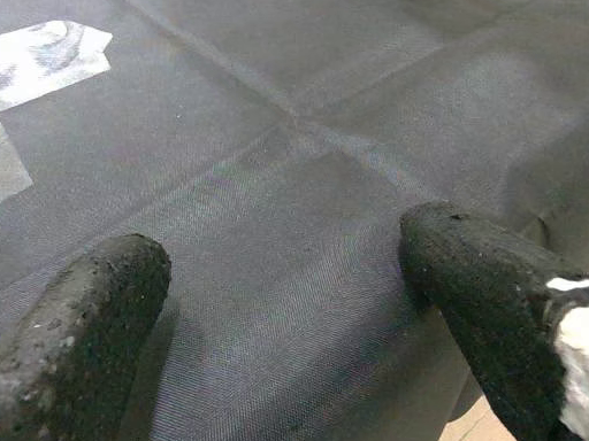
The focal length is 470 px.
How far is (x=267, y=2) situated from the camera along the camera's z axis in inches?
8.54

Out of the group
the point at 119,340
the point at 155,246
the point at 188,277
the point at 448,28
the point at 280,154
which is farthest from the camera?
the point at 448,28

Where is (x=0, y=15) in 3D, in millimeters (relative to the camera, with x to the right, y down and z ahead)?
(-144, -101, 211)

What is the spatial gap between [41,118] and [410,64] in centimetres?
14.5

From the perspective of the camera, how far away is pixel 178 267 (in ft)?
0.411

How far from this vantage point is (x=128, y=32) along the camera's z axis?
0.200m

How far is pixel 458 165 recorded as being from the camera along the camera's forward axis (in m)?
0.150

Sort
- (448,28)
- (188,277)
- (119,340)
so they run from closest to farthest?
(119,340) < (188,277) < (448,28)

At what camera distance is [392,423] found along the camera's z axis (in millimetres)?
120

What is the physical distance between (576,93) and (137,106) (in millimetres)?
167

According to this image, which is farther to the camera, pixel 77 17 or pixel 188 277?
pixel 77 17

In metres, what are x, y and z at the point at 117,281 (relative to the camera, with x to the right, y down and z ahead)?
(-0.030, 0.011, 0.077)

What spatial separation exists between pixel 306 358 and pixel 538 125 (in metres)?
0.119

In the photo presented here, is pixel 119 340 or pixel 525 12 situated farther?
pixel 525 12

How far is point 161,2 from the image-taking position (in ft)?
0.716

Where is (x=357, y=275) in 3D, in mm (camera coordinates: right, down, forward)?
(17, 15, 125)

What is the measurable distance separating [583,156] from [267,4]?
5.93 inches

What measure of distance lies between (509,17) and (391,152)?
4.37 inches

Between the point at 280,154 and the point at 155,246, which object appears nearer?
the point at 155,246

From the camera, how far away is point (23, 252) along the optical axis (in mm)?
127

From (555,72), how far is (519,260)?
5.77 inches

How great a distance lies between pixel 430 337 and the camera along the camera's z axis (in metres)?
0.120

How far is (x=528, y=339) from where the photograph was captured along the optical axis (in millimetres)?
66
